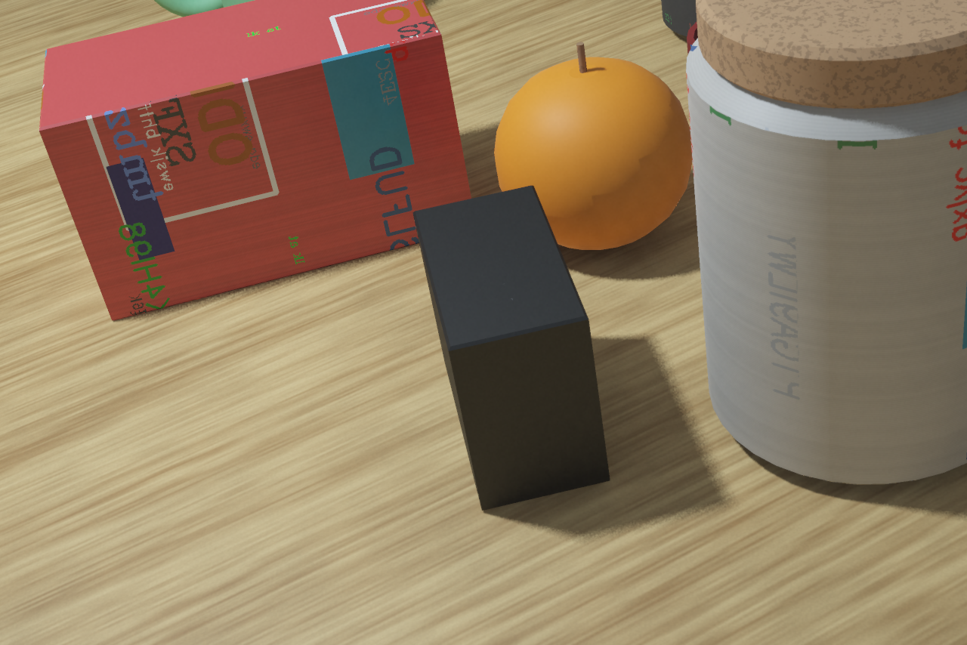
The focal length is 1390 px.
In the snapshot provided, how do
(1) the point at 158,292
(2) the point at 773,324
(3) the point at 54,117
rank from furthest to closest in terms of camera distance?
(1) the point at 158,292 → (3) the point at 54,117 → (2) the point at 773,324

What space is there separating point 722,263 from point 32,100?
42.7 centimetres

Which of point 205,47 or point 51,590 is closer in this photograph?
point 51,590

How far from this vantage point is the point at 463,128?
58.1 centimetres

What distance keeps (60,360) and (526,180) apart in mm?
176

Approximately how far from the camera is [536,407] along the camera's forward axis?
1.234 feet

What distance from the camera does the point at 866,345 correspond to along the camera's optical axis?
1.132 ft

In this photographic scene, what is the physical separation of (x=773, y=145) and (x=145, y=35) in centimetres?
27.2

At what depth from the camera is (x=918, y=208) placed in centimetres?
32.1

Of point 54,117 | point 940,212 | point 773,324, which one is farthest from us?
point 54,117

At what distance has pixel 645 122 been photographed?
1.490 ft

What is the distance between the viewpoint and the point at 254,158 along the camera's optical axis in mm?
479

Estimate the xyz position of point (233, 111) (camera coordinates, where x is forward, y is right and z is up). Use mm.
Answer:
(468, -84, 71)

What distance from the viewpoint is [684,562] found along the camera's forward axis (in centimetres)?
36.8

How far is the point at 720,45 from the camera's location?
1.072 ft

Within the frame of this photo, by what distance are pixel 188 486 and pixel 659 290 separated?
0.167 meters

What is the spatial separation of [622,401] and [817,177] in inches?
4.87

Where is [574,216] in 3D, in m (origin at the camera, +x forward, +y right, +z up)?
(0.461, 0.030, 0.035)

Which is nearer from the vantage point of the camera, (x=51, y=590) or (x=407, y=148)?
(x=51, y=590)

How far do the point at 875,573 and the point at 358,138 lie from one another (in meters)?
0.232

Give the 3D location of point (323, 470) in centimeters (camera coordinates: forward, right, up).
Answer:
(42.0, -4.8, -4.5)

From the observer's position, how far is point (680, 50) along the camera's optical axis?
608 mm

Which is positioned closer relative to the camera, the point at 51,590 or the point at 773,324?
the point at 773,324
